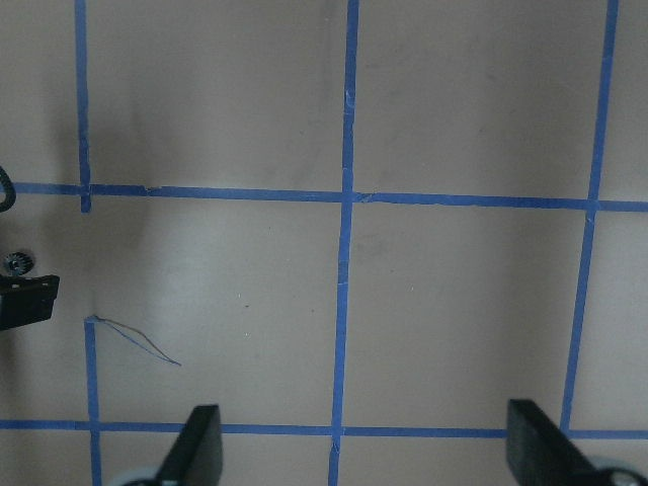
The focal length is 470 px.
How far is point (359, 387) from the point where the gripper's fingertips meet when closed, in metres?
0.335

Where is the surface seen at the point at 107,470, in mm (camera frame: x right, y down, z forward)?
(-227, 237, 488)

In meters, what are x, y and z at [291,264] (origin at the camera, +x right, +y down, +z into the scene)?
(-0.034, 0.021, 0.460)

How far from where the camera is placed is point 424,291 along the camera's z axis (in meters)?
0.468

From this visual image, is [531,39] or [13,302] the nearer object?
[13,302]

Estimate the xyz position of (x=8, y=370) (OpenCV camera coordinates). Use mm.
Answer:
(-319, 128, 470)

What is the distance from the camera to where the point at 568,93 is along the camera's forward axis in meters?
0.442

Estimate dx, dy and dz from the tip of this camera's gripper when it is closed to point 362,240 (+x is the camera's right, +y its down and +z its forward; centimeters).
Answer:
(2.4, -6.0, 29.8)

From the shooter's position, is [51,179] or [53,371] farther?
[53,371]

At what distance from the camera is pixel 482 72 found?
437mm

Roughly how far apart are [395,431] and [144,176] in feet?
1.176

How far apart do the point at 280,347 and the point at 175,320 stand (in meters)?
0.108

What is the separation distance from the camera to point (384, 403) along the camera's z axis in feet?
1.592

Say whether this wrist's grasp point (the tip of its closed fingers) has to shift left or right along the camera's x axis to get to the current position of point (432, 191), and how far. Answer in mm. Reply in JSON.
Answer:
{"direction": "right", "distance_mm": 91}

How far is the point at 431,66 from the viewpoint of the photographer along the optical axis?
1.426 ft

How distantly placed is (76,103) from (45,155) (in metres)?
0.057

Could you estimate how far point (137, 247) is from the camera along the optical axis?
1.488 ft

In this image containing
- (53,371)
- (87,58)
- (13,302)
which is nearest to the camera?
(13,302)

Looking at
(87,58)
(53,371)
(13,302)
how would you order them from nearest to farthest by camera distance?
(13,302) < (87,58) < (53,371)

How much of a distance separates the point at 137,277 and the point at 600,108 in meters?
0.472

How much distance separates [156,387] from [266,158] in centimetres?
25.6

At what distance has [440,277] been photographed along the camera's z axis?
466 mm

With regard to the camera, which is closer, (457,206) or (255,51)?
(255,51)

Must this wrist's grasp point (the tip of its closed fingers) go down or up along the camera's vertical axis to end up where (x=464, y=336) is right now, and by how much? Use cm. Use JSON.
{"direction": "down", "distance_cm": 3.7}

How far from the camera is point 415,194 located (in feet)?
1.486

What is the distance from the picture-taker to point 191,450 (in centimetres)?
11.8

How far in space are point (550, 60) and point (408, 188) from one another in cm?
17.6
